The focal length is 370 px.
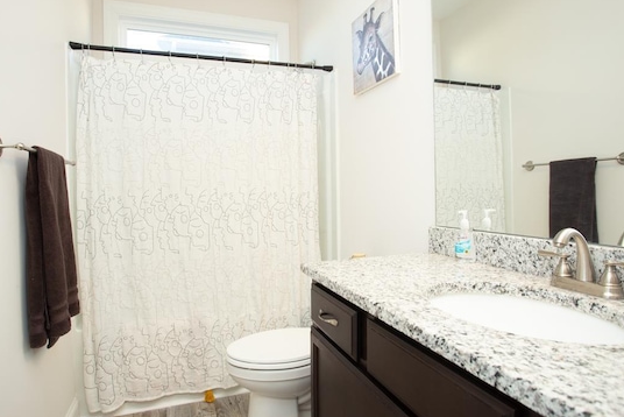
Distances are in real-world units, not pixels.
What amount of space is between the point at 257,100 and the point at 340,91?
1.62 feet

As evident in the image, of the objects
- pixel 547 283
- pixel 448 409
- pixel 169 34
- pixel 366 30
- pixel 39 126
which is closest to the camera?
pixel 448 409

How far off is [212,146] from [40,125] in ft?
2.62

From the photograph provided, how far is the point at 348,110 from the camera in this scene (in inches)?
82.3

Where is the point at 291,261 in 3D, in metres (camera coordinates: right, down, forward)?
(-0.12, 0.31, 2.18)

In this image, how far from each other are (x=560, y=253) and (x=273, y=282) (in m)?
1.53

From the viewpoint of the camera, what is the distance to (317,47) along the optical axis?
8.16 feet

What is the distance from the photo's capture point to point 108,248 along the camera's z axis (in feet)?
6.12

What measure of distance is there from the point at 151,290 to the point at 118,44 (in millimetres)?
1707

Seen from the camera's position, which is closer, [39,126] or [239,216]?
[39,126]

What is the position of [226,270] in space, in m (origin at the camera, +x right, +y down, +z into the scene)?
(-0.49, 0.35, 2.07)

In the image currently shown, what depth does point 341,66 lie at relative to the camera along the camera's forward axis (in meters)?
2.15

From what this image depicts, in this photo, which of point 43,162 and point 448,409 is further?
point 43,162

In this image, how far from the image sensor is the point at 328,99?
90.8 inches

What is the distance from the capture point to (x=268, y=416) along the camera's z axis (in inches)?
63.1

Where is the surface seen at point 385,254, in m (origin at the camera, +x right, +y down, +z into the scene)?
(0.35, 0.22, 1.75)

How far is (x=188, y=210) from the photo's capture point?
1.99m

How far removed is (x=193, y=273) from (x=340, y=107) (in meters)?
1.28

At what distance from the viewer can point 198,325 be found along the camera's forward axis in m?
2.03

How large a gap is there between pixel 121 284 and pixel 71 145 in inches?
30.2

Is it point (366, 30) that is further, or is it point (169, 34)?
point (169, 34)

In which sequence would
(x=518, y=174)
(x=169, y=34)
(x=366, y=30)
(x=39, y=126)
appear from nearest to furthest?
1. (x=518, y=174)
2. (x=39, y=126)
3. (x=366, y=30)
4. (x=169, y=34)

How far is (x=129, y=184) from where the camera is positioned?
190 cm
